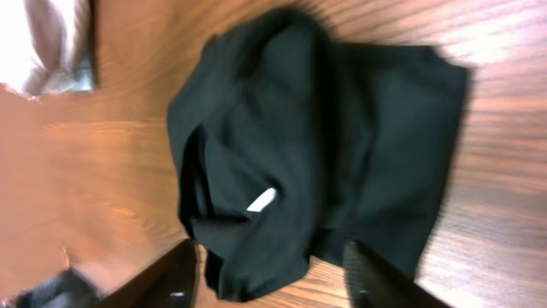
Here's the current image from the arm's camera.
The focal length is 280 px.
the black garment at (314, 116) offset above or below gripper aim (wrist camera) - 0.011 m up
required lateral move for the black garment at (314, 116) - right
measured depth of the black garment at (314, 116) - 0.204 m
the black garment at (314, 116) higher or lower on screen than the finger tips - higher
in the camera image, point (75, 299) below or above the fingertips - below
